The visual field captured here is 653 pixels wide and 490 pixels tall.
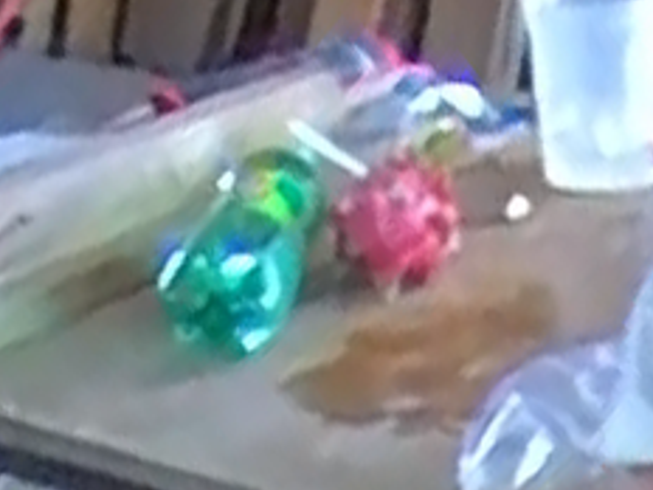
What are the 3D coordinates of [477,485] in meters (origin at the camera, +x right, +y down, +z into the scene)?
(0.085, 0.137, 1.070)

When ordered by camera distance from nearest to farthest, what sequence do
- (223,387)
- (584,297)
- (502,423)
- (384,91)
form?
(502,423) → (223,387) → (584,297) → (384,91)

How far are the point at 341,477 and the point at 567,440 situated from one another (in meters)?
0.156

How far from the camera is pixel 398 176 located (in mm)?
1434

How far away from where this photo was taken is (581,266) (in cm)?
145.0

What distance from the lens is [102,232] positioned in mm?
1482

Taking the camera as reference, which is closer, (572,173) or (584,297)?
(584,297)

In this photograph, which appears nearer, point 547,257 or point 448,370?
point 448,370

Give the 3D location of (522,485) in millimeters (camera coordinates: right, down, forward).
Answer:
(110, 136, 1060)

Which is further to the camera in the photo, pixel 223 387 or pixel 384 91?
pixel 384 91

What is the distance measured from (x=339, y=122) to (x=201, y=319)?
38.5 cm

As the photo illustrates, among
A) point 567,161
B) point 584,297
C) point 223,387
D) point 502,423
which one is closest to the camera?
point 502,423

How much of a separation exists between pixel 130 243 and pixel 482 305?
28.6 centimetres

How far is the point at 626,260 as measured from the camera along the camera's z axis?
1.482 metres

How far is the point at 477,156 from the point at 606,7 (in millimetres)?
167

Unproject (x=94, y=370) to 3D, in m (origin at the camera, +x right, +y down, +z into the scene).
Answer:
(-0.171, 0.093, 1.414)

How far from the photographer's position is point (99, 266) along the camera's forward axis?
146.2 cm

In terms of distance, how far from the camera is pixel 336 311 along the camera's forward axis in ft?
4.467

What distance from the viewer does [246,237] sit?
54.04 inches

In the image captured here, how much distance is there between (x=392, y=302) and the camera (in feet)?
4.542

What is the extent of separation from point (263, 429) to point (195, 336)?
11.1 cm

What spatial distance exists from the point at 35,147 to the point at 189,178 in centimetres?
13.3

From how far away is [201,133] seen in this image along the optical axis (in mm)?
1533
